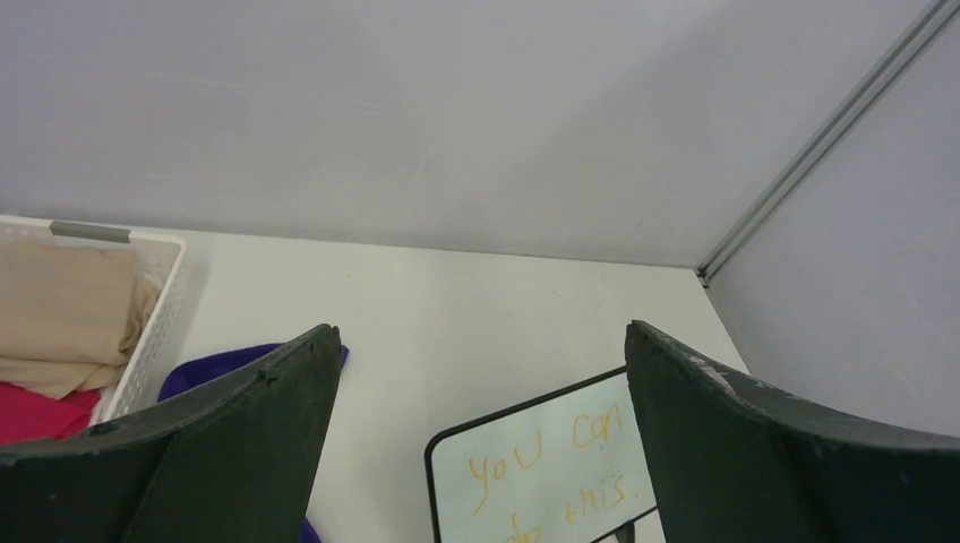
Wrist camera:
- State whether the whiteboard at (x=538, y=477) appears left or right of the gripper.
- Right.
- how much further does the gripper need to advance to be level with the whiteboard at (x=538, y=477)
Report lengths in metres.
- Approximately 0.067 meters.
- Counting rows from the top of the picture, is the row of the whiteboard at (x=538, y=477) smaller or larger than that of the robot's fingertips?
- Larger.
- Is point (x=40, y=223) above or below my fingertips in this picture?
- Above.
